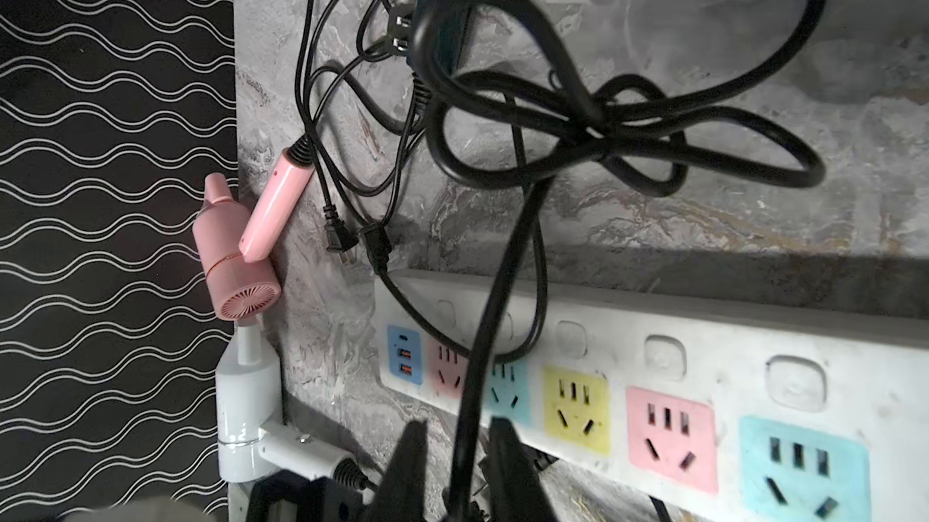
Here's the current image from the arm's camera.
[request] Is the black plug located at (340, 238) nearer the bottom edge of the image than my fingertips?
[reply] No.
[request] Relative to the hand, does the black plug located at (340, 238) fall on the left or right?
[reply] Confirmed: left.
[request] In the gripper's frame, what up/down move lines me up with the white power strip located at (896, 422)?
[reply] It's 2.2 centimeters down in the gripper's frame.
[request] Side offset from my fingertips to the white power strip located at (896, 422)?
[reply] Roughly 12.9 centimeters to the right.
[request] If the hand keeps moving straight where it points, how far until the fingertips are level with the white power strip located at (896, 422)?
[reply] Close to 2.4 centimeters.
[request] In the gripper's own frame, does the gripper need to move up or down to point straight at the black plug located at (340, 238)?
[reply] Move the gripper down.
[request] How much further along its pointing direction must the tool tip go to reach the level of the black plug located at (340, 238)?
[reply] Roughly 23.7 centimeters ahead of the tips.
